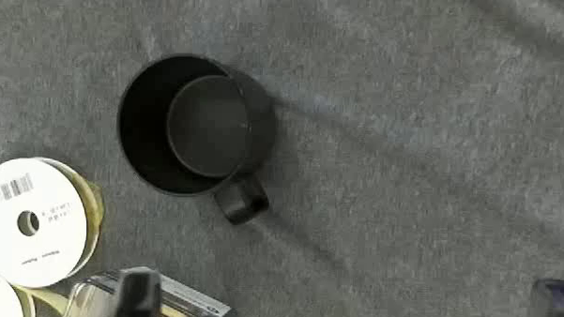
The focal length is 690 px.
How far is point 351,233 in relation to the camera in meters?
0.499

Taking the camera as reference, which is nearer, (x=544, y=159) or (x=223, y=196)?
(x=223, y=196)

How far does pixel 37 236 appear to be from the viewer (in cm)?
51.4

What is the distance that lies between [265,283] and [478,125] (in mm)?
187

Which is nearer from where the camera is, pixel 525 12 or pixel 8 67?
pixel 525 12

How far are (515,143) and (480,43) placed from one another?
70 millimetres

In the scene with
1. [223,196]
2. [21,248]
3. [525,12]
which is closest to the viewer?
[223,196]

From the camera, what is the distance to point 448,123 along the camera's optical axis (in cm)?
48.4

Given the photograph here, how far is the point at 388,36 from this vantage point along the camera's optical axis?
1.601ft

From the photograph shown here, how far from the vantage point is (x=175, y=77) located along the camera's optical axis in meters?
0.446

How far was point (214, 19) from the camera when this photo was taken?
50.8 cm

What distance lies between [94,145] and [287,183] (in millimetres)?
155

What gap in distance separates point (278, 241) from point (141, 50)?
0.176m

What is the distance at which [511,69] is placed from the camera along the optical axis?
47.5 centimetres

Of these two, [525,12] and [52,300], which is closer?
[525,12]

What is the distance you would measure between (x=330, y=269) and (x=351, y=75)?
140 millimetres

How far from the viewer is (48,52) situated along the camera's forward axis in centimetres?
53.3

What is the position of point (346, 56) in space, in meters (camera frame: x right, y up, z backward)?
(0.044, 0.070, -0.493)

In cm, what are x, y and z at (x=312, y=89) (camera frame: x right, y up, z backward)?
(2.1, 4.8, -49.9)

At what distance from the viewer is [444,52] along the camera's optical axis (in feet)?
1.583

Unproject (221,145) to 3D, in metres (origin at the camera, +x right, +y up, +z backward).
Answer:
(-0.042, 0.008, -0.471)

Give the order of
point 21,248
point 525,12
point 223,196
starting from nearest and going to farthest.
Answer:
point 223,196 < point 525,12 < point 21,248

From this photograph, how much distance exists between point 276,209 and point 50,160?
7.12 inches
